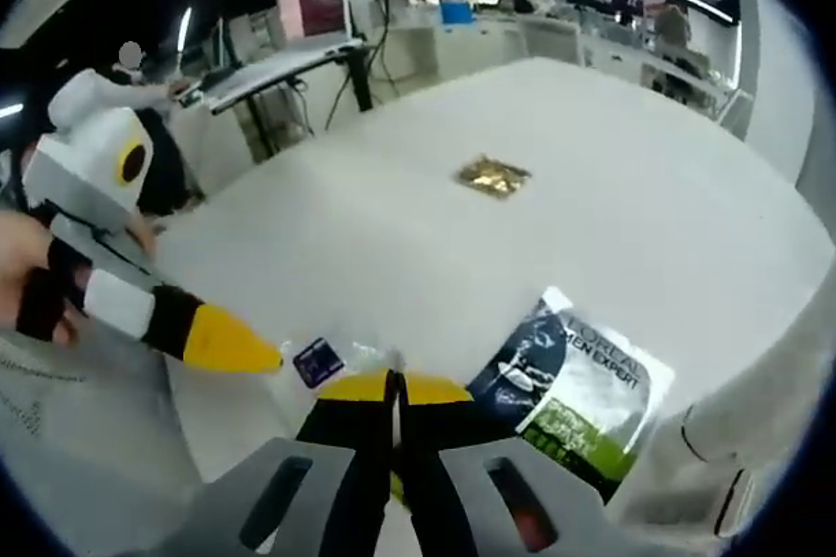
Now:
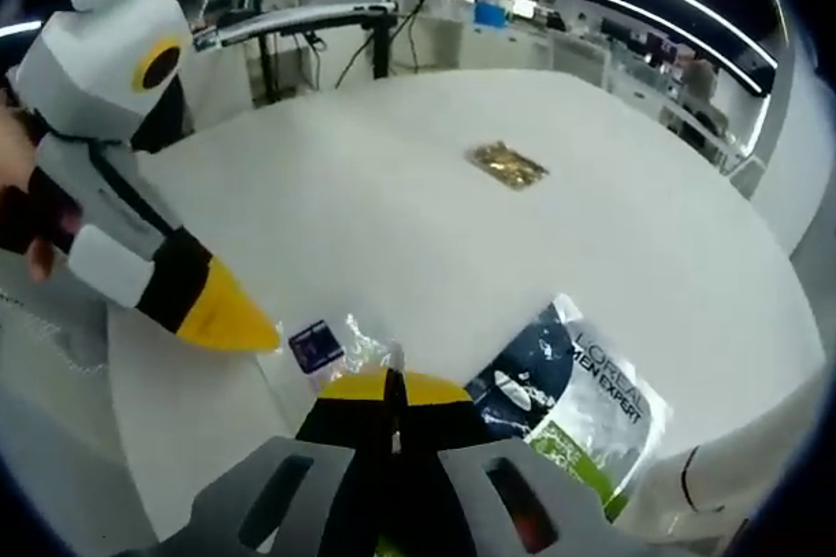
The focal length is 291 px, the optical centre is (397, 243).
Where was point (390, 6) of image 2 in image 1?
[358, 42]
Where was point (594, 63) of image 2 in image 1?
[566, 36]
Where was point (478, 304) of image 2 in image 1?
[478, 311]
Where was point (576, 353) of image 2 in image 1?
[569, 336]
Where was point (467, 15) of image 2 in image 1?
[435, 18]
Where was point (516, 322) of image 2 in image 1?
[511, 319]
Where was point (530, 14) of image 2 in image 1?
[495, 0]
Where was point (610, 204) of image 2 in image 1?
[594, 190]
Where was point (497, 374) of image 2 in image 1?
[500, 365]
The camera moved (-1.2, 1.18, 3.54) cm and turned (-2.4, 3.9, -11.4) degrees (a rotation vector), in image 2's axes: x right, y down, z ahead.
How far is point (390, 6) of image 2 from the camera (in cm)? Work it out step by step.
Match in image 1: (358, 42)
Lens distortion: too large to triangulate
Depth ~ 33.3 cm
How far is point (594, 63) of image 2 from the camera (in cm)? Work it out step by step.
Match in image 1: (566, 36)
Lens distortion: too large to triangulate
Depth ~ 114.7 cm
